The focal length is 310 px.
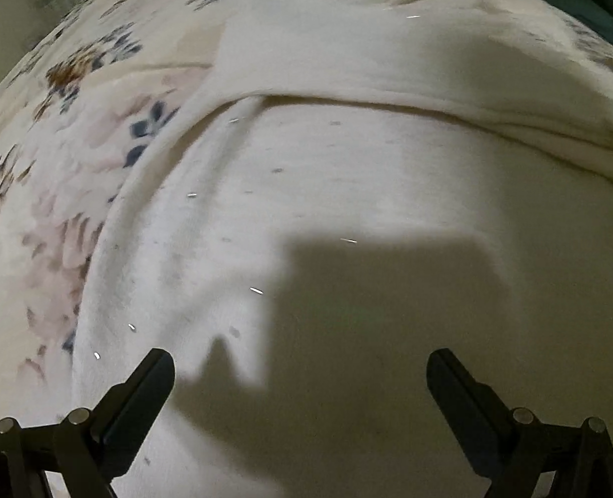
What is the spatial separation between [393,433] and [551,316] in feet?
0.37

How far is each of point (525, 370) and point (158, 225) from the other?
0.22 metres

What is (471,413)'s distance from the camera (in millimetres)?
70

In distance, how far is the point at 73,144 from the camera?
8.60 inches

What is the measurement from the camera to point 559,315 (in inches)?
5.25

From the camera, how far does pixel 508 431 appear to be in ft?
0.18

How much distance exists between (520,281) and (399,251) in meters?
0.08

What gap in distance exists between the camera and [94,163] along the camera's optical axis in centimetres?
20.9

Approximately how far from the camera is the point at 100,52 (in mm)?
293

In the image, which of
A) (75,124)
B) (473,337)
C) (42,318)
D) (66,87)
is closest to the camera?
(473,337)

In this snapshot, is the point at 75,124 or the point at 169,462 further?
the point at 75,124

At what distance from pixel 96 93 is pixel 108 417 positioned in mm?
332

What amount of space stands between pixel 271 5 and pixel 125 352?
329 mm

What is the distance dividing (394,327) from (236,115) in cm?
16.8

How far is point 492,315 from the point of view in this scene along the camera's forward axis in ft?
0.46

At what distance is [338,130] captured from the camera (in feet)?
0.60

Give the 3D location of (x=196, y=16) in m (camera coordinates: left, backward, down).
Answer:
(0.136, -0.289, -0.296)

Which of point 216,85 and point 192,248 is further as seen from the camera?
point 216,85

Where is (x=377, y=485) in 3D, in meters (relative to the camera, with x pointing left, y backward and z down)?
(-0.034, -0.110, 0.110)

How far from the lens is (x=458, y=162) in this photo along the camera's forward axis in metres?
0.17

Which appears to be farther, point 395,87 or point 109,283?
point 395,87

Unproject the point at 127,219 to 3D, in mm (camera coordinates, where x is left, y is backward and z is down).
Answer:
(112, -170, -20)

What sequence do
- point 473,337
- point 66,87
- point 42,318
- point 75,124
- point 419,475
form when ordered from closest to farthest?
point 419,475 < point 473,337 < point 42,318 < point 75,124 < point 66,87
